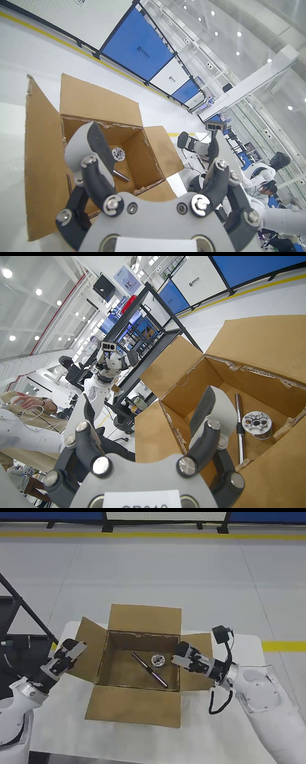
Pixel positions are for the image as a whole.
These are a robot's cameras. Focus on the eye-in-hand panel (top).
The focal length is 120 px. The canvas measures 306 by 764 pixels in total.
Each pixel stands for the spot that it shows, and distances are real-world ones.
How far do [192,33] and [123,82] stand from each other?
8.024m

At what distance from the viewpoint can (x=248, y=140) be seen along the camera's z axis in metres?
7.194

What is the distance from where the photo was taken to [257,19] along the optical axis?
502.6cm

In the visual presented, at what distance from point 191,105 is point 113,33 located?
16.879 feet

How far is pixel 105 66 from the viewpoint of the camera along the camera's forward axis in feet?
7.098

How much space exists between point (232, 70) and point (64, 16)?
8365 millimetres

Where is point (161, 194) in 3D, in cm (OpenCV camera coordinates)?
(2.6, 21.5, 36.8)

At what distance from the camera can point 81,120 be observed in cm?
32.0

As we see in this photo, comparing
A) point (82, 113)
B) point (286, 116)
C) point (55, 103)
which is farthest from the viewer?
point (286, 116)

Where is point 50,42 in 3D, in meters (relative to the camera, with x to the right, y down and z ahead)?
(-1.318, -1.063, 1.430)

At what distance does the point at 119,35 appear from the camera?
78.96 inches

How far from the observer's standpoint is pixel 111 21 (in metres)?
1.772

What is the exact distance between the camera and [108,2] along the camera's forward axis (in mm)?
1553

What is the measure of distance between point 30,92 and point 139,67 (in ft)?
9.585

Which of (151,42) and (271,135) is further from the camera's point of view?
(271,135)

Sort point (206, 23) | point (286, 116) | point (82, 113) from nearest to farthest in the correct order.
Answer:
point (82, 113) < point (286, 116) < point (206, 23)

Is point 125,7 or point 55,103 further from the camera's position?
point 125,7

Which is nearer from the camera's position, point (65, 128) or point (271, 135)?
point (65, 128)

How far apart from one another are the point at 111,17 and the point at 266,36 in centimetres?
790.2

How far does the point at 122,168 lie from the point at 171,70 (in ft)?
10.921

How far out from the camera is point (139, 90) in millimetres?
2775

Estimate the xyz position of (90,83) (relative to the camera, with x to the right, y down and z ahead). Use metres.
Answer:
(-0.198, -0.132, 0.372)

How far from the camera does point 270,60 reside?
214.42 inches
